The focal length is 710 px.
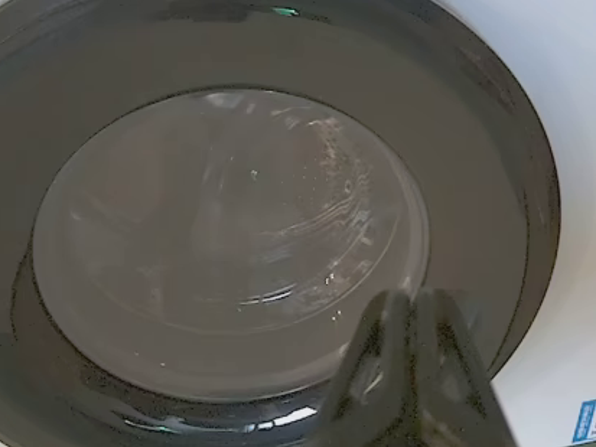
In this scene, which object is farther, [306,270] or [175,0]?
[306,270]

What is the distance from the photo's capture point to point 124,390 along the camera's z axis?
62.3 centimetres

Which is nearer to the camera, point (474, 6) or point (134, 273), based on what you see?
point (474, 6)

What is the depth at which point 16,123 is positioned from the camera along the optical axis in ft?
1.536

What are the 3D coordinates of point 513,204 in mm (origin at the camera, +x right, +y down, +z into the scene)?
(161, -14, 523)

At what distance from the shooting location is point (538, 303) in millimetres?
588

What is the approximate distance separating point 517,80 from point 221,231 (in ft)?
0.834

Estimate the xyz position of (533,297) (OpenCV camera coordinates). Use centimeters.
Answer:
(19.6, 6.3, 58.2)

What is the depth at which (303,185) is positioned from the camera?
21.89 inches

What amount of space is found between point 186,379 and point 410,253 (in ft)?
0.730

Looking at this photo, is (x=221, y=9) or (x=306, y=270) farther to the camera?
(x=306, y=270)

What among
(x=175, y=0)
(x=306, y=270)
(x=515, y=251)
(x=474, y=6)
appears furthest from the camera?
(x=306, y=270)

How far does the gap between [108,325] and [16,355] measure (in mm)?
68

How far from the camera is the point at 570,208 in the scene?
0.575 m

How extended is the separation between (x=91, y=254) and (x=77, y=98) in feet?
0.472

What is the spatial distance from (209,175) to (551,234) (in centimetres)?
26.7

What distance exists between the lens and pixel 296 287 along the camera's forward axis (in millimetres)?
614

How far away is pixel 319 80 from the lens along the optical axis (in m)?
0.468

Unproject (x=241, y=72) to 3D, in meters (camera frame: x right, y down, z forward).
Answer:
(-0.036, -0.096, 0.460)

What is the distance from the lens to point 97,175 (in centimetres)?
52.5

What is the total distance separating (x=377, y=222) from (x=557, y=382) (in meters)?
0.278

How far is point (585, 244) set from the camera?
600mm

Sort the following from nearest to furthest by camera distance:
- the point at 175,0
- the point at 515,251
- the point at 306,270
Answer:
1. the point at 175,0
2. the point at 515,251
3. the point at 306,270
